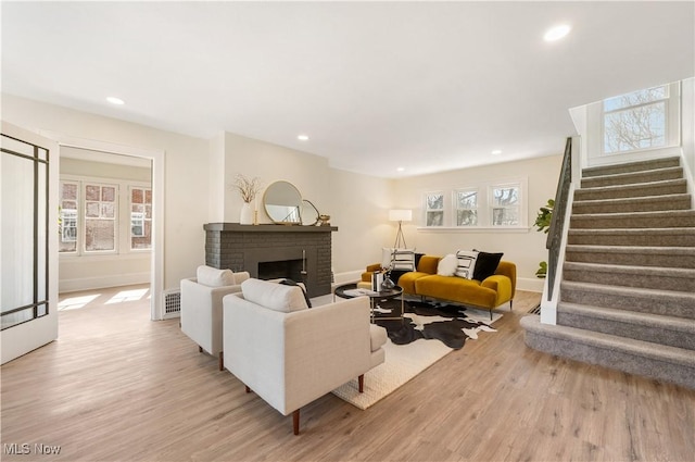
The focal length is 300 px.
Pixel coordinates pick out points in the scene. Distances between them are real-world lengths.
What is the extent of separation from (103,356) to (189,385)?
1.19 metres

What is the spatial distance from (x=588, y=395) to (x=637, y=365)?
71 cm

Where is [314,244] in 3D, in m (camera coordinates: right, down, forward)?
(-0.58, 0.23, 5.14)

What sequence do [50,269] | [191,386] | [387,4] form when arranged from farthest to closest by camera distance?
[50,269] → [191,386] → [387,4]

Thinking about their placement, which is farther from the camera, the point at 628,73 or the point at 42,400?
the point at 628,73

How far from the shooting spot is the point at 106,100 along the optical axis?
3148 millimetres

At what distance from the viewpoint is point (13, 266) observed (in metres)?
2.86

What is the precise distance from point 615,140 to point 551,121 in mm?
2244

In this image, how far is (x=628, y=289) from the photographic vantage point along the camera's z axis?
290 centimetres

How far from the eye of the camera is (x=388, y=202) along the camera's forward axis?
7629 mm

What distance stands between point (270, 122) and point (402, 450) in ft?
11.7

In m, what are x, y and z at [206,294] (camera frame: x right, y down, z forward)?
(-1.22, 0.55, 2.56)

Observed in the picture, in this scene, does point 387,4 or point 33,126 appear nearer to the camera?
point 387,4

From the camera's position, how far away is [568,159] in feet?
12.3

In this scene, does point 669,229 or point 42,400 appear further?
point 669,229

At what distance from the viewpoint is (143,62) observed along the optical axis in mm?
2424

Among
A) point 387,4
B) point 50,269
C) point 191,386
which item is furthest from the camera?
point 50,269

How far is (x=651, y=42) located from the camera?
2.19 metres

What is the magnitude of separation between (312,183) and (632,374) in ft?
15.1

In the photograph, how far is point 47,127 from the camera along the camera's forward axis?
3246 mm

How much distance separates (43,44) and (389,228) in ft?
21.4

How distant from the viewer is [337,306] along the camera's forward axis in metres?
1.93

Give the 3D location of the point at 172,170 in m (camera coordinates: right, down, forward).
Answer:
(-2.45, -0.85, 4.13)
